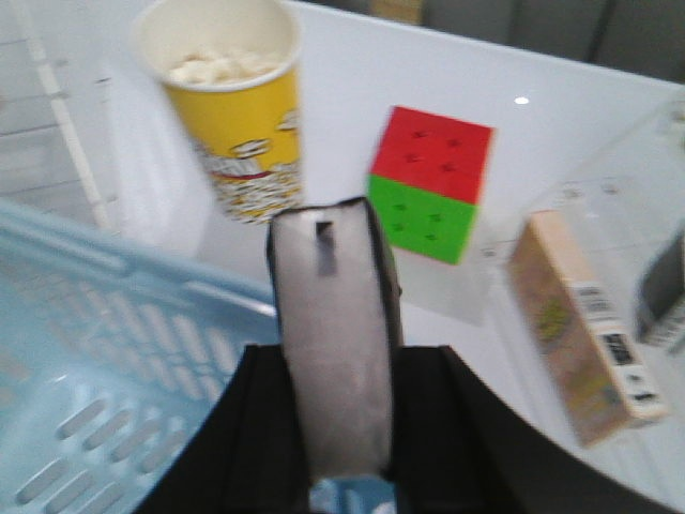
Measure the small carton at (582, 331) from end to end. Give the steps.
True span ≈ 15.3 cm
Edges: (531, 216), (624, 426)
Span in pixels = √((624 − 531)² + (426 − 216)²) = 230 px
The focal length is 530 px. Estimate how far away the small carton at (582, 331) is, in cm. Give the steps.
Distance = focal length × true span ÷ span in pixels = 530 × 15.3 ÷ 230 = 35.3 cm
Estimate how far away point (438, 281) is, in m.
0.465
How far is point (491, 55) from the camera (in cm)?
64.5
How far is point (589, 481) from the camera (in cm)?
7.3
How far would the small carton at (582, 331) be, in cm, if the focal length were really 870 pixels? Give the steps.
Distance = focal length × true span ÷ span in pixels = 870 × 15.3 ÷ 230 = 57.9 cm
